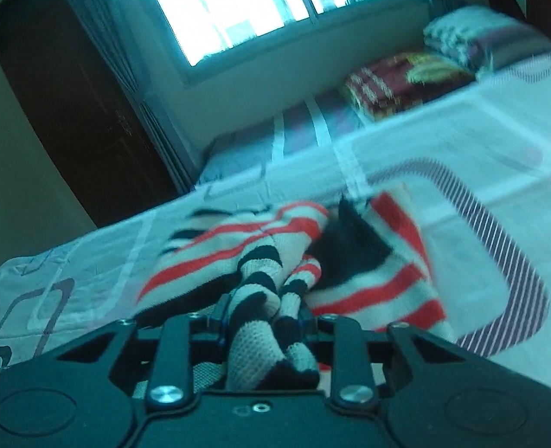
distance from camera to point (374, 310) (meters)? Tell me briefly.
0.2 metres, roughly.

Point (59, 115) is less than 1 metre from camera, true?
no

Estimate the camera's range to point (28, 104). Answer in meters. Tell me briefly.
It's 1.8 metres away.

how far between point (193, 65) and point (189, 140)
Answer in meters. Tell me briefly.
0.5 metres

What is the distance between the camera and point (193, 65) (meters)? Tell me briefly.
Around 1.7 metres.

